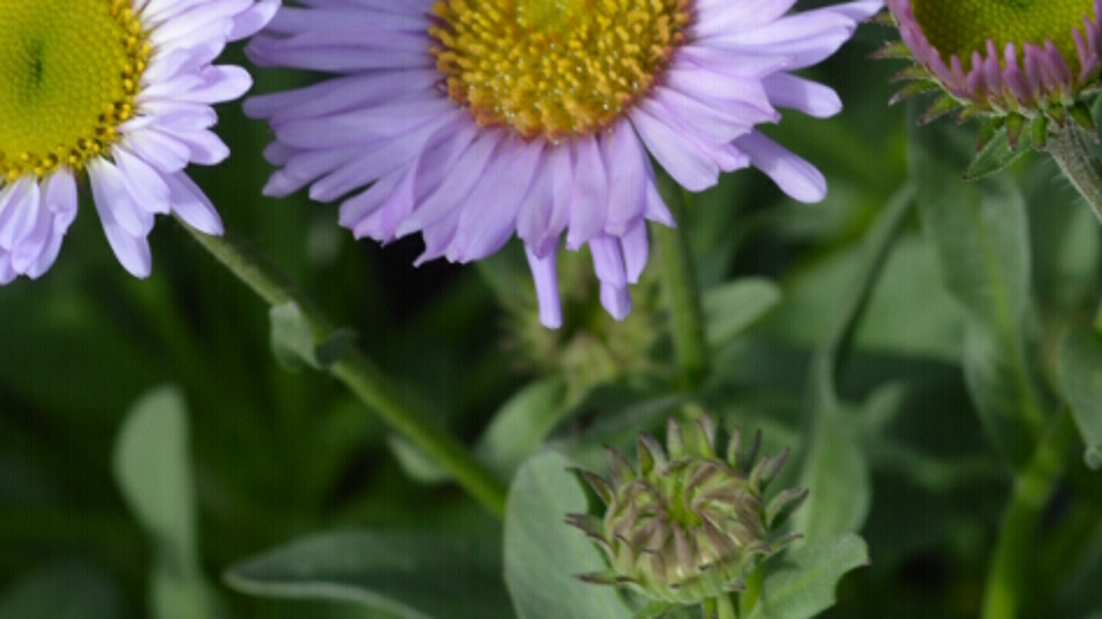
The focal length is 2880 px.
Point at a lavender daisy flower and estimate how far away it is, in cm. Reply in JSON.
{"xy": [559, 8], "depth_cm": 20.3}
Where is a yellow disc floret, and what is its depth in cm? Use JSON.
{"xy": [559, 15], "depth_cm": 20.3}
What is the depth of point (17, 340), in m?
0.278
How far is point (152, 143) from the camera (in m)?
0.182
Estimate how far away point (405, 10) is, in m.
0.204
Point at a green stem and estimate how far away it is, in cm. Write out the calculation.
Pixel: (359, 371)
Edges: (187, 226), (503, 508)
Span in the image = √((503 - 187)² + (508 - 226)²) = 424 px
True span ≈ 2.9 cm
Distance = focal length · true span / span in the image = 2880 · 2.9 / 424 = 19.7 cm
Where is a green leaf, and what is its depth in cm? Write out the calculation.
Pixel: (984, 282)
Edges: (945, 126), (1026, 457)
Span in the image = √((1026 - 945)² + (457 - 126)²) = 341 px
True span ≈ 2.5 cm
Distance = focal length · true span / span in the image = 2880 · 2.5 / 341 = 21.1 cm
